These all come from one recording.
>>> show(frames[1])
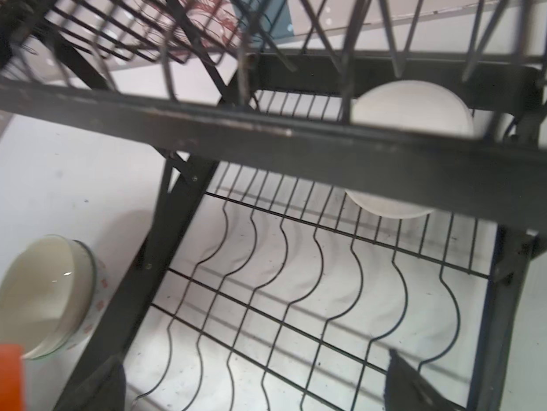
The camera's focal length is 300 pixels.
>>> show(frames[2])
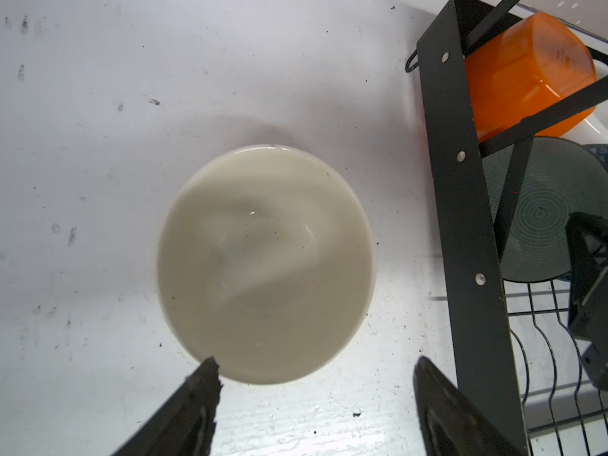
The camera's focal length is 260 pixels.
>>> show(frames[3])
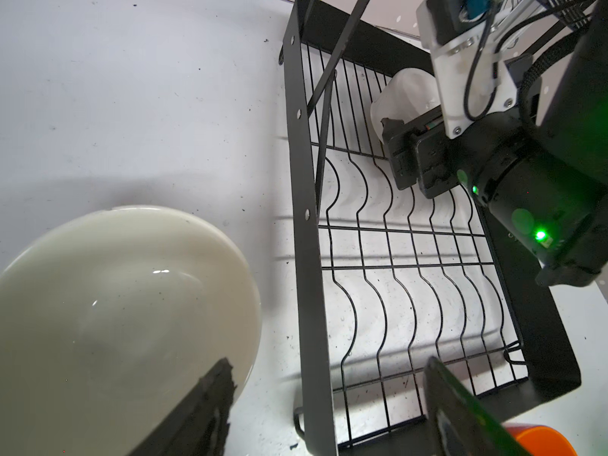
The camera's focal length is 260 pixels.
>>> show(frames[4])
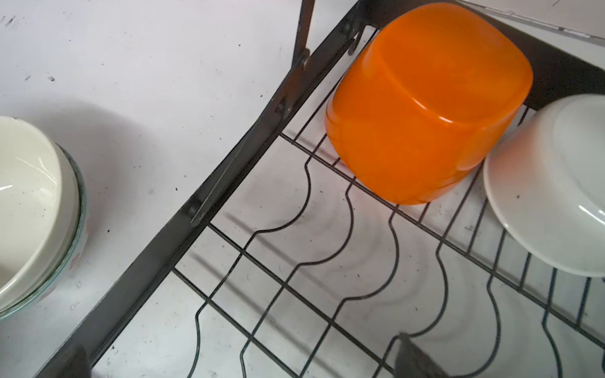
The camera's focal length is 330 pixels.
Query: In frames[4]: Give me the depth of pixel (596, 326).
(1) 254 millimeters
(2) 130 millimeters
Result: 1
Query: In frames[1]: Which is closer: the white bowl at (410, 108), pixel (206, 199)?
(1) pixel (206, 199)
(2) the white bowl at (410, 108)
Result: 2
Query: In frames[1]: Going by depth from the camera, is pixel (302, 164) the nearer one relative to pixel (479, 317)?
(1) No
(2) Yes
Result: 2
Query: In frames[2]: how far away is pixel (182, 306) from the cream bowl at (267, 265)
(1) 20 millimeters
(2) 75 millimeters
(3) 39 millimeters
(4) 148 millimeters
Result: 2
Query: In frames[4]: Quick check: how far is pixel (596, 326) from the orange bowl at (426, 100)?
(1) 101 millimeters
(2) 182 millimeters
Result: 2
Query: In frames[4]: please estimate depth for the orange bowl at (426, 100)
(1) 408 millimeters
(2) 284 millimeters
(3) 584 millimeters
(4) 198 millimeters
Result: 4
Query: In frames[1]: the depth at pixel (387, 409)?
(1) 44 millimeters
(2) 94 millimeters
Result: 2
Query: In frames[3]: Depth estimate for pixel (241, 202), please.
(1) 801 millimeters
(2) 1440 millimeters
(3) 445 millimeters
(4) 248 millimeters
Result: 4
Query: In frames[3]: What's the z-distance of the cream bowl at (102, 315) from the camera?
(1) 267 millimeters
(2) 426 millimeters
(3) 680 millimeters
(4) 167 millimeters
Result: 4
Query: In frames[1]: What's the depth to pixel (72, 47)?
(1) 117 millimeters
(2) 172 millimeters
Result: 2
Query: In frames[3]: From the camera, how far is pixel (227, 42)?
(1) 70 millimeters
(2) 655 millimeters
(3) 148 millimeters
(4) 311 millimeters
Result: 4
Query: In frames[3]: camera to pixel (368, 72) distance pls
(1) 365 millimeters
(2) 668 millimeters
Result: 1
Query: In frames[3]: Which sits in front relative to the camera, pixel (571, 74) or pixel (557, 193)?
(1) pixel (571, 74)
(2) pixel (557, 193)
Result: 1
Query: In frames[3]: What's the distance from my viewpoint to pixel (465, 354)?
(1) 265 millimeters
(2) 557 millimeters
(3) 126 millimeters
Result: 1
